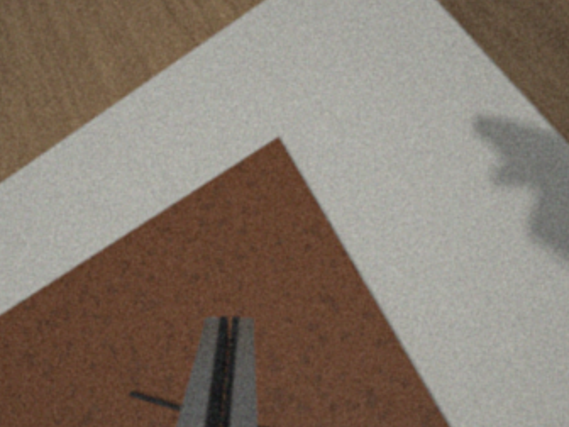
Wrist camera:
How far does the spot at pixel (363, 82) lie from the point of view of this shot, in meters? 0.397 m
What depth does the camera see the spot at pixel (420, 326) at, in meters? 0.338 m
Looking at this photo, would you say the spot at pixel (566, 368) is nearer to the camera than the spot at pixel (359, 48)? Return a boolean. true
Between the spot at pixel (359, 48) and the spot at pixel (144, 29), what's the distance, in meters? 1.065 m
Now determine: the spot at pixel (144, 29) or the spot at pixel (381, 305), which is farther from the camera? the spot at pixel (144, 29)
Estimate the real-world distance between the spot at pixel (381, 305) and the spot at pixel (420, 326). Use meters. 0.026 m
What's the depth of the spot at pixel (447, 348) in this frame, in meters? 0.330 m
Please compute the straight-line distance between the spot at pixel (447, 348) and the spot at pixel (363, 82). Use meters. 0.190 m
